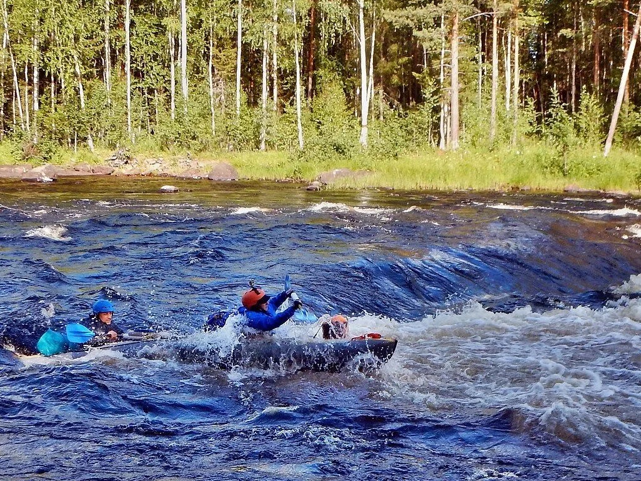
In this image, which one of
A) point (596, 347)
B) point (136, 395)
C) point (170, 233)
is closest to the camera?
point (136, 395)

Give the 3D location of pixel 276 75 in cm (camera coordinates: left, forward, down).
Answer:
(239, 4719, -904)

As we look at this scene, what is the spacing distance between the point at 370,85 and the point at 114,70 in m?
14.6

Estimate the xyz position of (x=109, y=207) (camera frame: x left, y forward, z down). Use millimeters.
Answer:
(5810, 23719, -893)

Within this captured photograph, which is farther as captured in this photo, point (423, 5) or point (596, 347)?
point (423, 5)

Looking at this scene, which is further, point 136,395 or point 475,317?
point 475,317

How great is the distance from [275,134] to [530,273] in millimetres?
25779

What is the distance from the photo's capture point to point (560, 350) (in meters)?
10.8

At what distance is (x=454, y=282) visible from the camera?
1498 centimetres

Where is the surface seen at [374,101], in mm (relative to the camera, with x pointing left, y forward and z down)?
(-3144, 49562, -8023)

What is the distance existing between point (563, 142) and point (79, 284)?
849 inches

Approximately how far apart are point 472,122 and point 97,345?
2978 centimetres

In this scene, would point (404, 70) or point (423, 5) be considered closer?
point (423, 5)

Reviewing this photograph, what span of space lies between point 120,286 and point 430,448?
7.93m

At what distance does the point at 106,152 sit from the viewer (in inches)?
1503

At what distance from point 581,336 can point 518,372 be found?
2.25 m

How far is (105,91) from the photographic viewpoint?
3953cm

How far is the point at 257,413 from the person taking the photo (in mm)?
8467

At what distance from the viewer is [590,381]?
9.34 metres

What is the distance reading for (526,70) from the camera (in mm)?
57663

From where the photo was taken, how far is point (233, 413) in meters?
8.46

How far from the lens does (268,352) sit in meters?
9.82

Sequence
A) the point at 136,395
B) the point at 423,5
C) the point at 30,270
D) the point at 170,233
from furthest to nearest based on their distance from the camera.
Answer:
the point at 423,5, the point at 170,233, the point at 30,270, the point at 136,395
